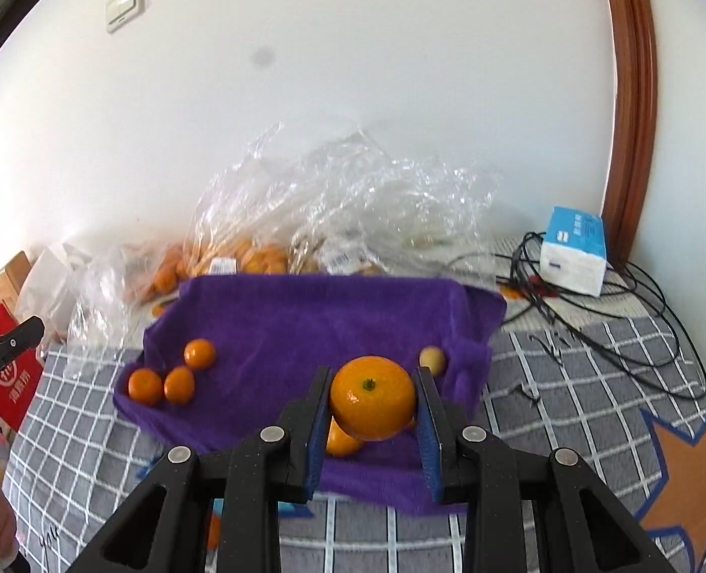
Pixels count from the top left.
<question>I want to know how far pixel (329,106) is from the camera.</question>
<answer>Close to 37.7 centimeters.</answer>
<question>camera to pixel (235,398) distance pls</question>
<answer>I'd say 26.3 centimeters.</answer>
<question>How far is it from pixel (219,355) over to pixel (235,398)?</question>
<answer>6.3 centimeters or so.</answer>
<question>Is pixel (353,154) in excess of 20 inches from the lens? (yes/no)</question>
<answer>no</answer>
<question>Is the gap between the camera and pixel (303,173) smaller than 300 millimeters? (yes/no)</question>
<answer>no</answer>
